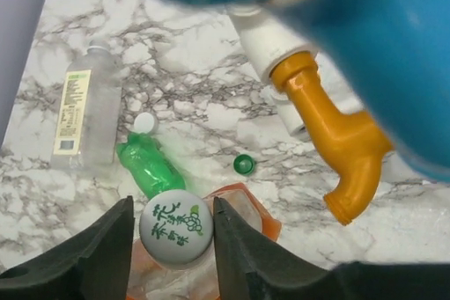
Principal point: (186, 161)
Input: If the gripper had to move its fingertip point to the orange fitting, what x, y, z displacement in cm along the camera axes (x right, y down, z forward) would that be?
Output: [9.3, -3.0, 3.1]
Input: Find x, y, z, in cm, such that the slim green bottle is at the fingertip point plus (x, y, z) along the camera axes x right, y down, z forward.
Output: [-4.0, -0.1, 35.2]
